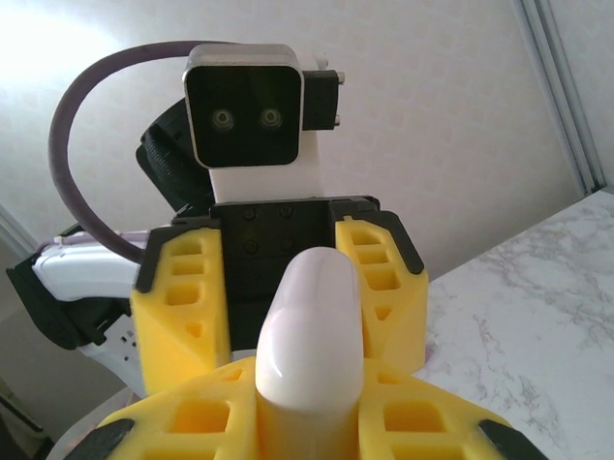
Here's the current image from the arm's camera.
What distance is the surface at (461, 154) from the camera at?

The camera is 74.1 cm from the surface at (461, 154).

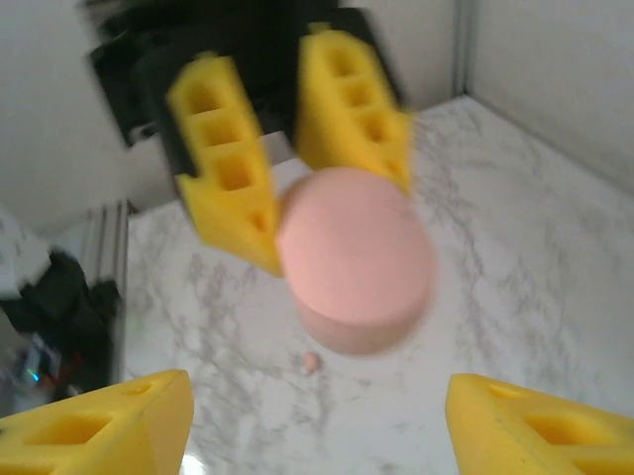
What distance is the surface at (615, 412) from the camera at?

The camera is 35.3 cm from the surface at (615, 412).

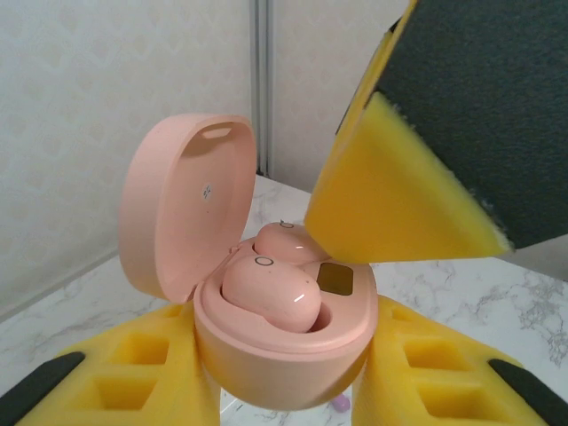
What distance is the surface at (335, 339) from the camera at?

The camera is 6.0 cm from the surface at (335, 339).

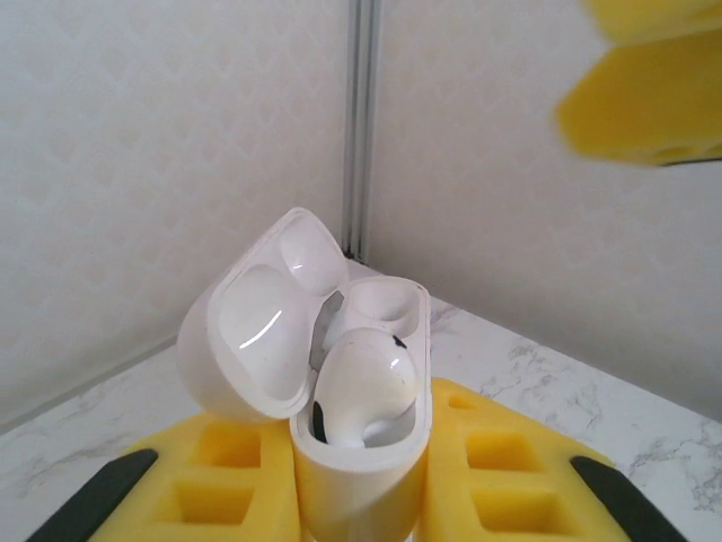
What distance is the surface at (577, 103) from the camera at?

The camera is 11.5 cm from the surface at (577, 103).

